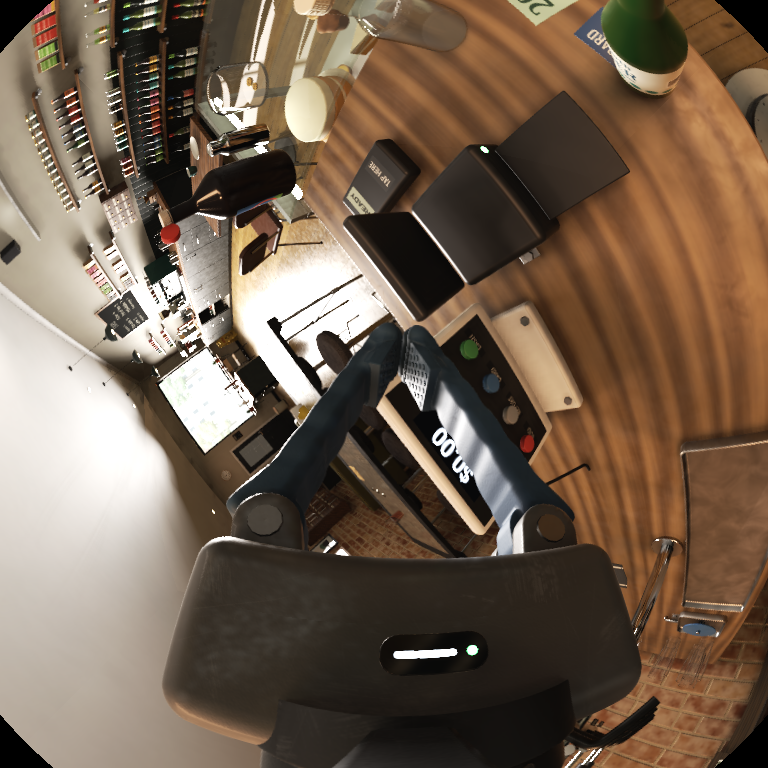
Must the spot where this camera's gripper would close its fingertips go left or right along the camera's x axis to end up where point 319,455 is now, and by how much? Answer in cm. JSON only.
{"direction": "left", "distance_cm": 3.0}

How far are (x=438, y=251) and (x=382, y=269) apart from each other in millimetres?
117

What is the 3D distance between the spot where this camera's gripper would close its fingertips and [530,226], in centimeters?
20.6

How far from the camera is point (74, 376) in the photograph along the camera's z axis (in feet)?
9.00

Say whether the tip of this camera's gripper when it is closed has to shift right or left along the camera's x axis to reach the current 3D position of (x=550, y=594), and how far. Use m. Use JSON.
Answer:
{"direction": "right", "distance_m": 0.025}

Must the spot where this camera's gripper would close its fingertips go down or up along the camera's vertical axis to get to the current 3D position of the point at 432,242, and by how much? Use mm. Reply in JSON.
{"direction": "up", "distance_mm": 148}

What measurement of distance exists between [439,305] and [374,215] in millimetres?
112

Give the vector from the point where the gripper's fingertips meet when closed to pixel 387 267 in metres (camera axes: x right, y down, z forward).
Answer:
(-0.006, -0.081, 0.078)

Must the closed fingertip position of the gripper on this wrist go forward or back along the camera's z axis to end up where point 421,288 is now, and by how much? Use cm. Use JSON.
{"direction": "forward", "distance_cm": 9.5}

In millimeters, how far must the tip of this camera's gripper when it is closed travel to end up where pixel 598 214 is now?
288

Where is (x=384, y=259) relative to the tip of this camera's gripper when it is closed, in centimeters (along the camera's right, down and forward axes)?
(-0.9, -8.8, 7.7)

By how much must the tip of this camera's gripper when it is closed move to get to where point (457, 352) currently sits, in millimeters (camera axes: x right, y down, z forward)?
(86, -20, 212)

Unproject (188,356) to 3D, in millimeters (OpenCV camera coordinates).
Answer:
(-5435, -765, 7277)

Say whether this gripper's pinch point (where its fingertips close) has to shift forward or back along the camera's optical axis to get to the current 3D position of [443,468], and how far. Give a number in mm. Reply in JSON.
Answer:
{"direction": "forward", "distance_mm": 173}

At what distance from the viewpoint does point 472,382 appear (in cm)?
39.0

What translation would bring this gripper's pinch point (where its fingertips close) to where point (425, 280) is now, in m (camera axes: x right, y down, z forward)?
(0.031, -0.079, 0.107)

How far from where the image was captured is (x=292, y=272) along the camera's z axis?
10.388ft

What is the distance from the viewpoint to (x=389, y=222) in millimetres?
285

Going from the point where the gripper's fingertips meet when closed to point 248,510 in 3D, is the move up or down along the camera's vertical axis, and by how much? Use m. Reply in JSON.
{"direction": "down", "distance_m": 0.053}
